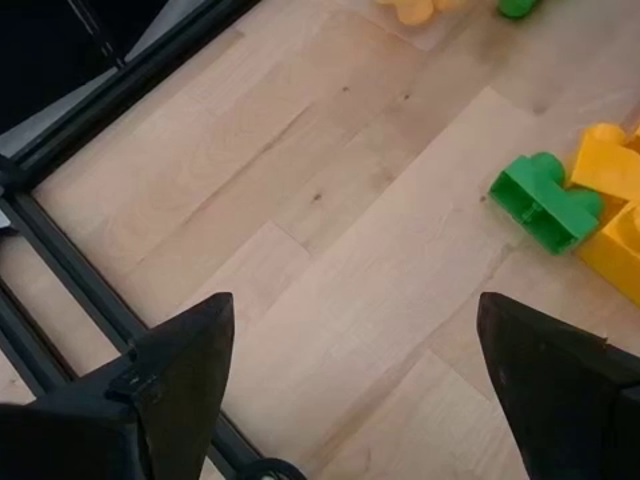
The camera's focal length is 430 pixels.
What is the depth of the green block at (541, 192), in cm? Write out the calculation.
Actual size ≈ 6.3 cm
Endpoints: (511, 164), (587, 235)
Size in pixels = sqrt((587 - 511)^2 + (235 - 164)^2) = 104 px
Depth = focal length * actual size / size in pixels = 430 * 6.3 / 104 = 26.0 cm
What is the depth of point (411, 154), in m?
0.324
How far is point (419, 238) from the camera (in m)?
0.302
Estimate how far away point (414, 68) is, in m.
0.350
